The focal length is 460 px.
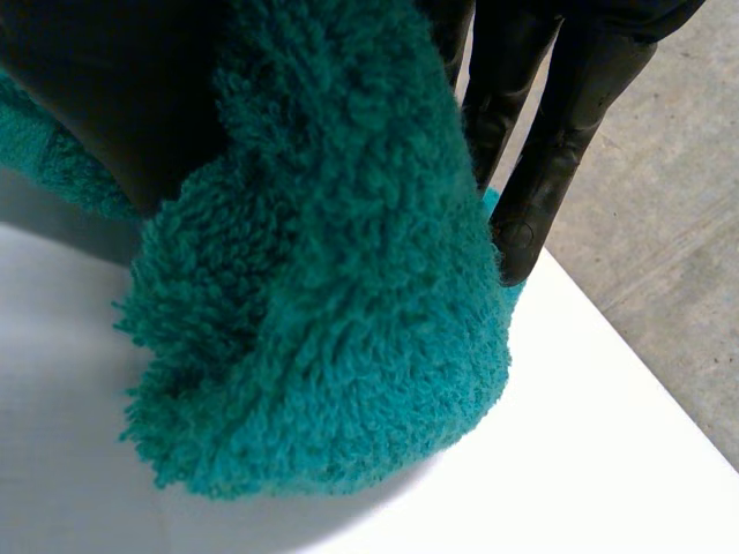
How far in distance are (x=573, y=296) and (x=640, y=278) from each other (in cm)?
10.3

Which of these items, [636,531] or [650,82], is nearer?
[636,531]

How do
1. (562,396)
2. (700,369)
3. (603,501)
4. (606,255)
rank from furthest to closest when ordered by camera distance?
1. (606,255)
2. (700,369)
3. (562,396)
4. (603,501)

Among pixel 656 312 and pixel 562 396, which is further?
pixel 656 312

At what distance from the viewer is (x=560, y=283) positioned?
0.486m

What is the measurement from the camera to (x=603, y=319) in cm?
51.6

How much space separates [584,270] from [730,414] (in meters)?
0.206

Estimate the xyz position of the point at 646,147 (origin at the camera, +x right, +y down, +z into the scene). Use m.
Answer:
(0.334, -0.150, 0.537)

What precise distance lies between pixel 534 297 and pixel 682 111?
35.0cm

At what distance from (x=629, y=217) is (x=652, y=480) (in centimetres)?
37.9

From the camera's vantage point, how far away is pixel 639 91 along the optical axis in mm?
552

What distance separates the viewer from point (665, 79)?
53.4 cm

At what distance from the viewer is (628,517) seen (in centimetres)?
19.4

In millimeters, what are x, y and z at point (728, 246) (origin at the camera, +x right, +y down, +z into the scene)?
(378, -28, 470)

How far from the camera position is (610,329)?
49.5 cm

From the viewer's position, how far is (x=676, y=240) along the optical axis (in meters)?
0.503

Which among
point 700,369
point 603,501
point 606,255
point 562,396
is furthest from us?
point 606,255

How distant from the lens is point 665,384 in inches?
19.19

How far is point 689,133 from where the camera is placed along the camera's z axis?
0.509m

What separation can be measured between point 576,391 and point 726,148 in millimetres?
402

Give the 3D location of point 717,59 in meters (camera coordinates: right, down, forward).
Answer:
(0.392, -0.239, 0.503)

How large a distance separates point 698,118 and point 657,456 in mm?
413

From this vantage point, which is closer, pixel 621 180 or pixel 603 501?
pixel 603 501
